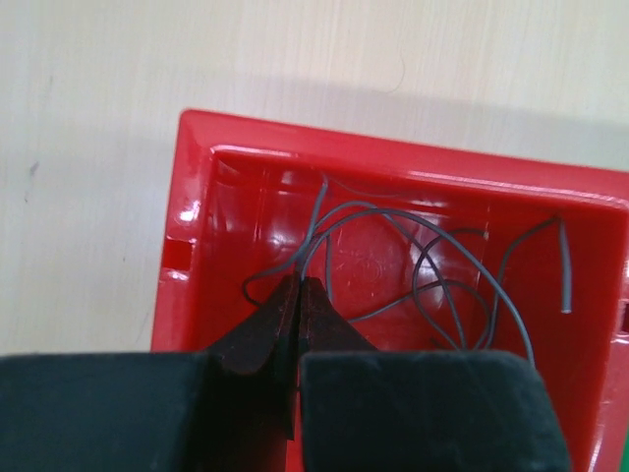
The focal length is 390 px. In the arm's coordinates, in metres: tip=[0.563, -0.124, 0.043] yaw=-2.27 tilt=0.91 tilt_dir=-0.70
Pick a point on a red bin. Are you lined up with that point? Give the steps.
Red bin: pixel (393, 157)
Where the gripper would land if lowered vertically: (304, 279)
Error right in the image: about 0.027 m
Error up in the image: about 0.037 m
Image right, in the arm's axes = (cos(yaw), sin(yaw)) = (cos(-2.27), sin(-2.27)) = (-0.644, -0.765)
Image up, in the arm's axes = (-sin(yaw), cos(yaw)) = (0.765, -0.644)
Move = error right * image right + error up * image up = 0.027 * (-0.644, -0.765) + 0.037 * (0.765, -0.644) = (0.011, -0.044) m
Target = tip + move = (0.563, -0.124) + (0.011, -0.044) = (0.574, -0.168) m
Distance to move = sqrt(0.011^2 + (-0.044)^2) = 0.045 m
Lined up (within 0.02 m)? 0.045 >= 0.02, so no
